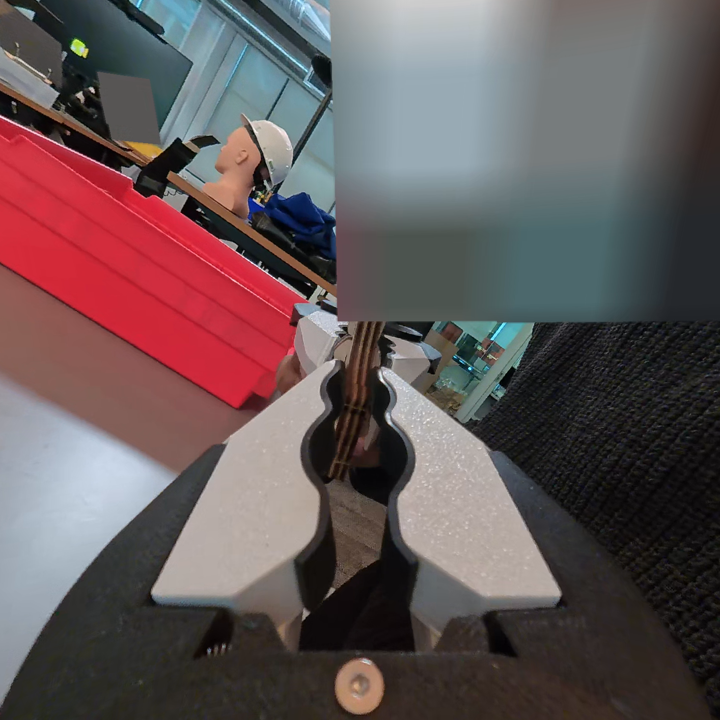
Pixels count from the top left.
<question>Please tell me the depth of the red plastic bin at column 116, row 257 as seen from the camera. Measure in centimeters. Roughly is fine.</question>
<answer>about 35 cm</answer>
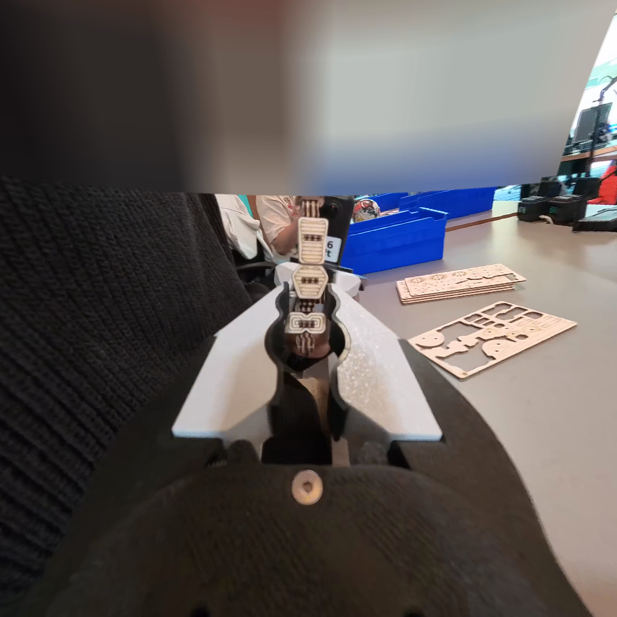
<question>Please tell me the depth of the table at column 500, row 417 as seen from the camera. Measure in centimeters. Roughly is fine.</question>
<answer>about 22 cm</answer>
